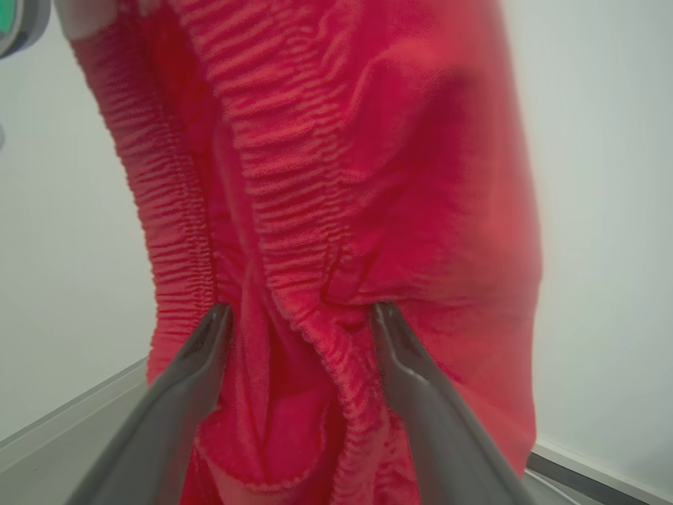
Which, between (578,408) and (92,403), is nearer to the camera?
(578,408)

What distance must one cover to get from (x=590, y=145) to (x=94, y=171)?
76.8cm

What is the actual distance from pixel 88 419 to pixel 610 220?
1.010 m

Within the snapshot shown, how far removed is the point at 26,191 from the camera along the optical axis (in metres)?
0.510

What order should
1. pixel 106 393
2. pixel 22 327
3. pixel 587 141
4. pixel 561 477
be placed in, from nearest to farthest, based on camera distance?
pixel 587 141
pixel 22 327
pixel 561 477
pixel 106 393

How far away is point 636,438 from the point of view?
52.8 cm

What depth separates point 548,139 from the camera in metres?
0.475

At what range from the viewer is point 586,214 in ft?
1.568

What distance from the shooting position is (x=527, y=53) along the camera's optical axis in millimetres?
458

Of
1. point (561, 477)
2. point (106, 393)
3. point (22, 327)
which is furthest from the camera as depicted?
point (106, 393)

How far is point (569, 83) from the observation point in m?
0.446

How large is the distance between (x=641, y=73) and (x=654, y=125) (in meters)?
0.058

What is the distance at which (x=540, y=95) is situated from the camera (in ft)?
1.528

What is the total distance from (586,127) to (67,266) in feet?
2.692

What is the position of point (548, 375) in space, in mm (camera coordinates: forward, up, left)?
(573, -198, -338)

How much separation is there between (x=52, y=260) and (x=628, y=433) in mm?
980

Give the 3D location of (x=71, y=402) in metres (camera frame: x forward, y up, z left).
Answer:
(0.637, -0.312, 0.555)

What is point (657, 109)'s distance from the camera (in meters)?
0.409

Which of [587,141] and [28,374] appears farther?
[28,374]

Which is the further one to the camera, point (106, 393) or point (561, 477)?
point (106, 393)

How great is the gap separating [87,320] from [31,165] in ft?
0.993

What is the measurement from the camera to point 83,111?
0.575 meters

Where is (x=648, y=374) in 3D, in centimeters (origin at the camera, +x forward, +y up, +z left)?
(49.3, -16.7, -42.6)
